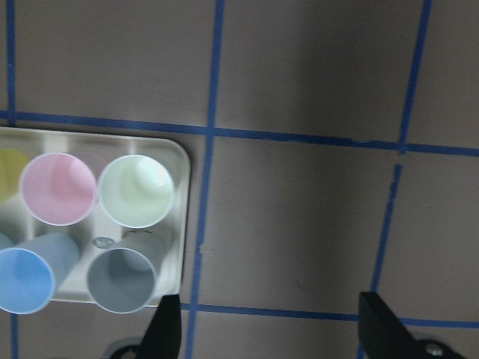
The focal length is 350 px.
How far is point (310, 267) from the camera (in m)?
0.465
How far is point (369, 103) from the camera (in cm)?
42.5
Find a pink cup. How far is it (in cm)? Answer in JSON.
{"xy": [57, 186], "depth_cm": 38.2}
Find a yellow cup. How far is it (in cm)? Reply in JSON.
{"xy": [13, 160], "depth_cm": 40.3}
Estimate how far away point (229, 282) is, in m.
0.467
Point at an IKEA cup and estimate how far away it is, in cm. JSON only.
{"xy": [35, 265], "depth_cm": 40.1}
